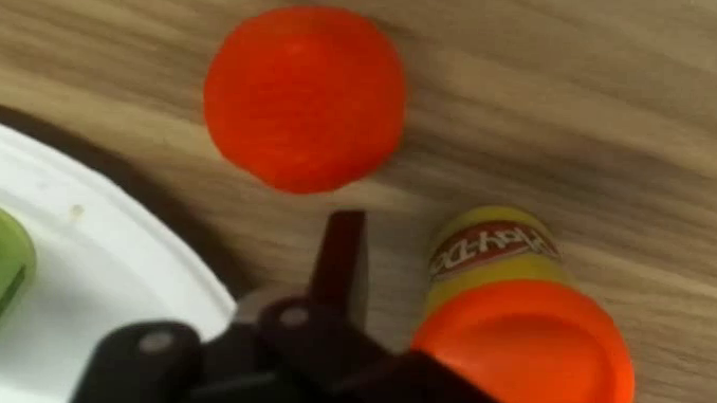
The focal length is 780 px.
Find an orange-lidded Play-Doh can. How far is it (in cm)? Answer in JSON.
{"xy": [528, 349], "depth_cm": 16.6}
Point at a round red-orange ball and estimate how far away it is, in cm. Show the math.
Pixel: (306, 98)
Edges: (203, 100), (406, 100)
Size in the image = 406 - 203 = 203 px
True size ≈ 4.4 cm
Depth = focal length × true size / size in the image = 780 × 4.4 / 203 = 16.9 cm
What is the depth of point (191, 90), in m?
0.20
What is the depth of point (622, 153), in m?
0.21
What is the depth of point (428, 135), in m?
0.21
